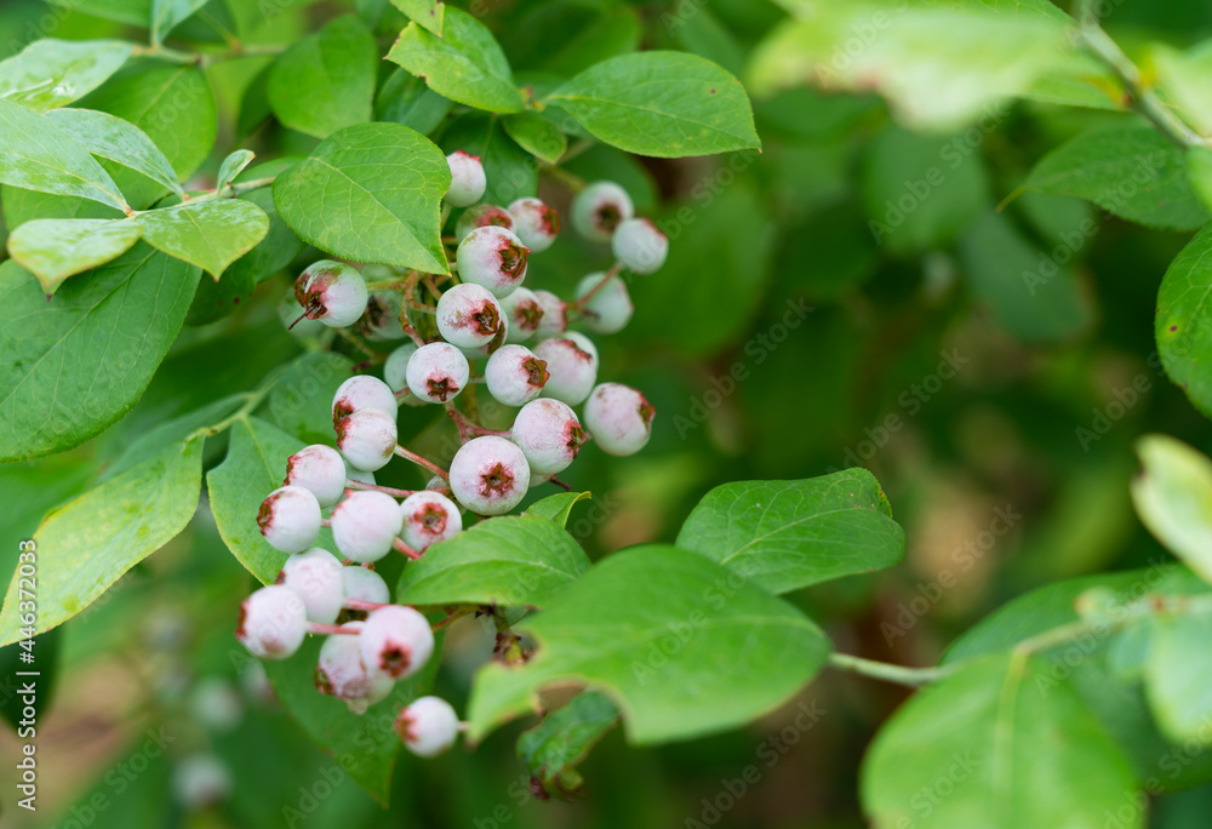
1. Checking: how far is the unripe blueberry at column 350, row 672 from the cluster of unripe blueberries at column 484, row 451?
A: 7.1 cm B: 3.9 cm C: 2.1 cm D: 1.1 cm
B: 3.9 cm
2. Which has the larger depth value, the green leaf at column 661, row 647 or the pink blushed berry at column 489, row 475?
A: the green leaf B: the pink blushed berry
B: the pink blushed berry
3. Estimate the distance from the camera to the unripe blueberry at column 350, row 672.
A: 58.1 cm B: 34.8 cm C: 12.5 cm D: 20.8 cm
D: 20.8 cm
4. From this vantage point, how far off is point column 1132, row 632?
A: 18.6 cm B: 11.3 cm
A: 18.6 cm
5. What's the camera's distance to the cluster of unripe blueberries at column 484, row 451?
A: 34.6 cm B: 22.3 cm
B: 22.3 cm
